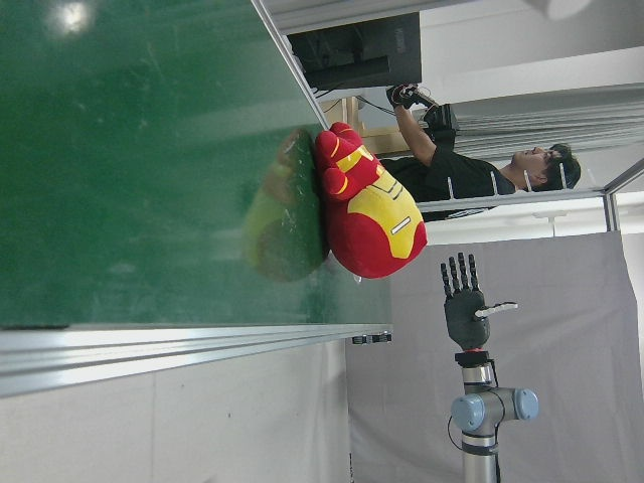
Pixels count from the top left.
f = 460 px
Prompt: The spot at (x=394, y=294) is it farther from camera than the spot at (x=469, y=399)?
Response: yep

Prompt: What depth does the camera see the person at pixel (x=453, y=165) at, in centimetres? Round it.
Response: 186

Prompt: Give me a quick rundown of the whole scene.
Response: The view is turned sideways, showing a glossy green surface with a red and yellow plush toy on it. A robot arm with a black humanlike hand stands in front of a grey backdrop. A person in a black T-shirt is in the background near a dark monitor.

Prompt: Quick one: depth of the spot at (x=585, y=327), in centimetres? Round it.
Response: 154

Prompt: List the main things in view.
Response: Plush toy, green surface, robot arm and hand, person, monitor, grey backdrop, metal frame

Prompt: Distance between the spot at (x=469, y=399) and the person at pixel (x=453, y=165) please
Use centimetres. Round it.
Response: 103

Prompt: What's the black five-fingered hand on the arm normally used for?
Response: It's a robotic hand, used for grasping and handling objects.

